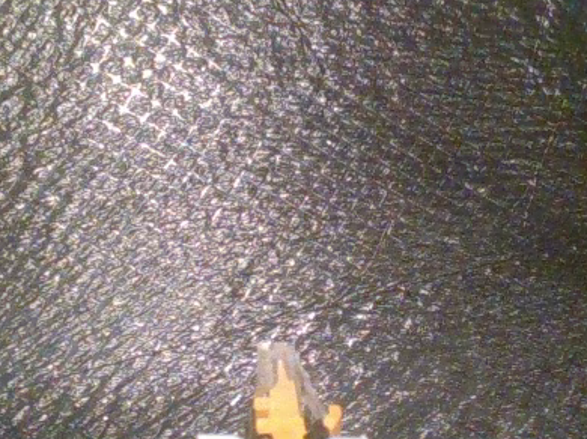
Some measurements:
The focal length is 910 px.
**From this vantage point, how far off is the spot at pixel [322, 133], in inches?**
14.9 inches

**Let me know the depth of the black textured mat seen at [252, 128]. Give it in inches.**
14.8 inches

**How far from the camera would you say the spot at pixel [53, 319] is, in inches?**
13.5 inches

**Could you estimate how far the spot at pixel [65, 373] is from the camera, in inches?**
13.3 inches

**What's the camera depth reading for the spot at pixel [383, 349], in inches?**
14.0 inches

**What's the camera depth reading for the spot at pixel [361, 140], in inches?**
15.0 inches

